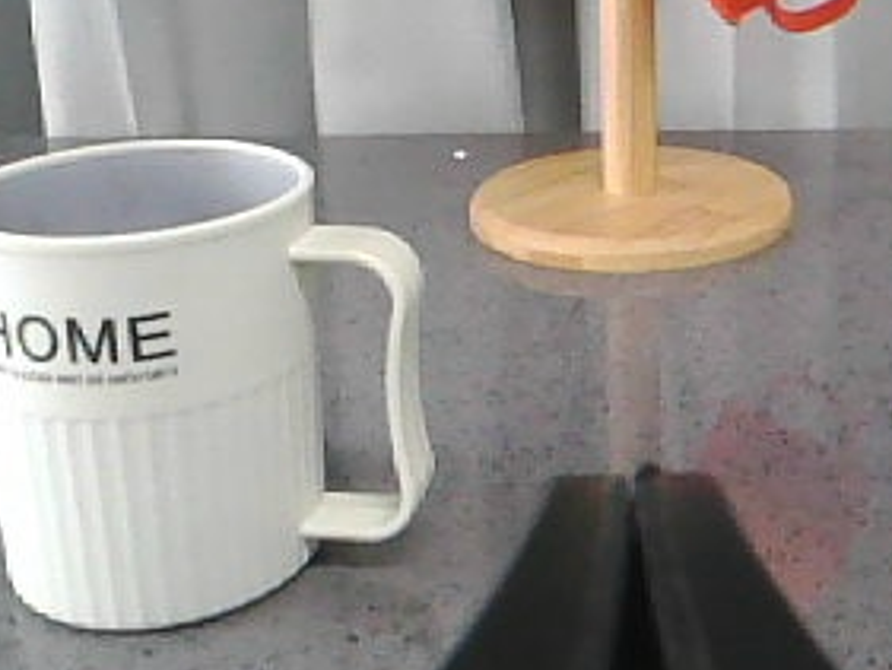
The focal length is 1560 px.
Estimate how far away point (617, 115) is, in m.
0.62
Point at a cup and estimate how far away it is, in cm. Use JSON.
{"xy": [176, 379], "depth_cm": 34.2}
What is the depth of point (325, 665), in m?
0.35
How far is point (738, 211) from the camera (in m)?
0.61
